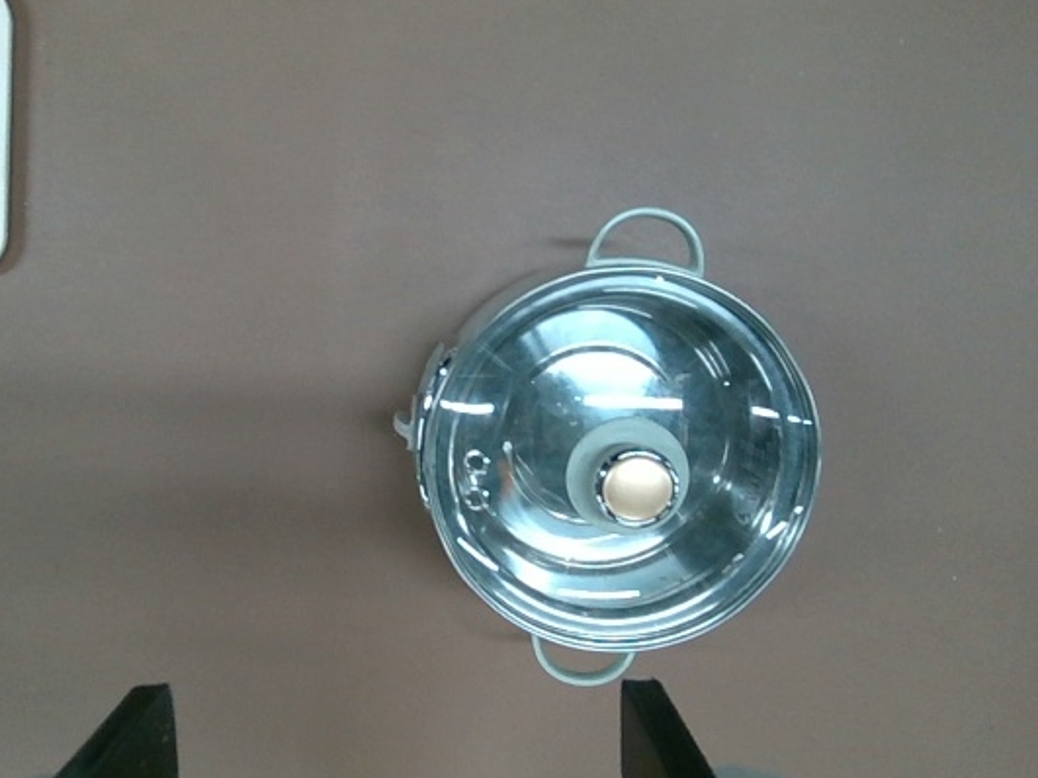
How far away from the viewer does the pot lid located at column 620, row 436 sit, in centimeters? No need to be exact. The camera is 42 centimeters from the pot lid located at column 620, row 436.
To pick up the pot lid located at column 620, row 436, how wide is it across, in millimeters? I'd estimate 239 millimeters.
